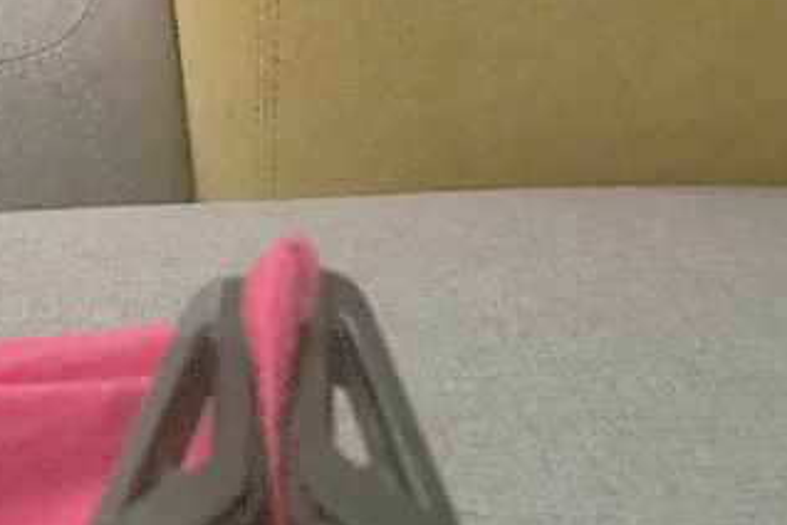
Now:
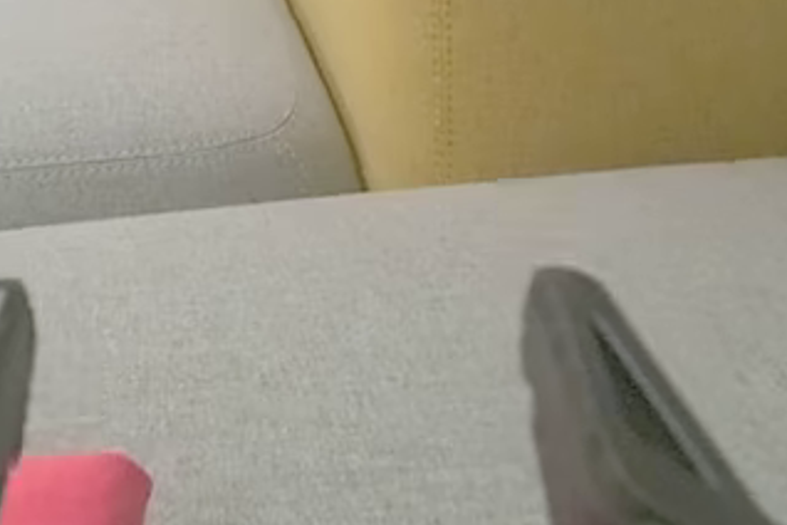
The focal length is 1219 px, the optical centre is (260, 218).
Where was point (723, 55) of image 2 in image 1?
[648, 24]
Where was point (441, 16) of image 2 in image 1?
out of view
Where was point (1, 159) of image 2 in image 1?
out of view
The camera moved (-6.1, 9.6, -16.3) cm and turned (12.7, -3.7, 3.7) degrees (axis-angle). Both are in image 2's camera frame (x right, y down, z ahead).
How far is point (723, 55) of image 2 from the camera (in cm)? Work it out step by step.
Match in image 1: (648, 24)
Lens distortion: small
Without the rotation = (648, 24) rotated by (-12.7, 3.7, -3.7) degrees = (726, 267)
Disparity in y = 267 - 55 = 212 px
Pixels from centre = 267 - 218 = 49 px
Depth = (focal length * move down - pixels from centre * move ahead) / disparity = (1219 * 9.6 - 49 * (-16.3)) / 212 = (11702.4 - (-798.7)) / 212 = 12501.1 / 212 = 59.0 cm
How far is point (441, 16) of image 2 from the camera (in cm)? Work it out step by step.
Match in image 1: out of view, so can't triangulate
Depth ~ 59.3 cm
